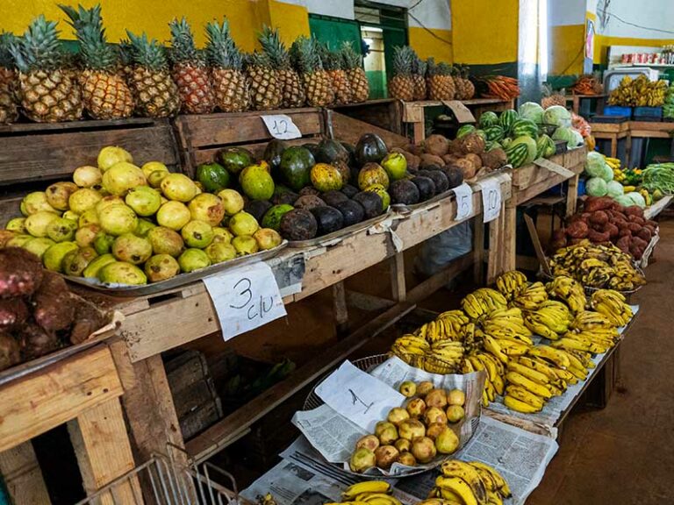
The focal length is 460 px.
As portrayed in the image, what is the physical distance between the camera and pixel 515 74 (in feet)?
22.3

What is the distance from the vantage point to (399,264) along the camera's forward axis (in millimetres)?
3281

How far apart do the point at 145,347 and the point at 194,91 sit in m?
1.74

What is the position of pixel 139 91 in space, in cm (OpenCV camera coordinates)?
(-101, -83, 234)

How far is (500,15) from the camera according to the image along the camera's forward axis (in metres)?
6.80

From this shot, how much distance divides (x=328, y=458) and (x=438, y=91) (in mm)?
4051

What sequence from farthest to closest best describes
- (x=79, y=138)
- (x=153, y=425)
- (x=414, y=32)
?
1. (x=414, y=32)
2. (x=79, y=138)
3. (x=153, y=425)

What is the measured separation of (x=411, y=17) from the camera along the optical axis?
25.7 ft

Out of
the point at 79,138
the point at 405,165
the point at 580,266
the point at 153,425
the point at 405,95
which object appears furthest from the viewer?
the point at 405,95

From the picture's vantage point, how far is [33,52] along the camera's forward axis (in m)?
2.02

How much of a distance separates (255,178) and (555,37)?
947cm

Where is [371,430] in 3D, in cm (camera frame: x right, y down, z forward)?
(14, 74, 190)

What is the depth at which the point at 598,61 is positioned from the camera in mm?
10750

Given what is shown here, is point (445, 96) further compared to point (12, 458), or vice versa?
point (445, 96)

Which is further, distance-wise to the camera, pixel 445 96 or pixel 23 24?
pixel 445 96

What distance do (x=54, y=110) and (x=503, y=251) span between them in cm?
294

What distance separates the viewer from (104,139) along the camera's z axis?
6.93 feet

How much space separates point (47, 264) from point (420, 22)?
7.90 meters

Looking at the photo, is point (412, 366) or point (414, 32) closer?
point (412, 366)

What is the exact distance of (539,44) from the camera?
7.36 metres

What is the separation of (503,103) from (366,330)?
438 cm

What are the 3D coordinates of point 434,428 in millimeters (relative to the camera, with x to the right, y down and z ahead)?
(394, 709, 1835)

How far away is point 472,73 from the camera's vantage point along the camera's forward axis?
7.29 meters
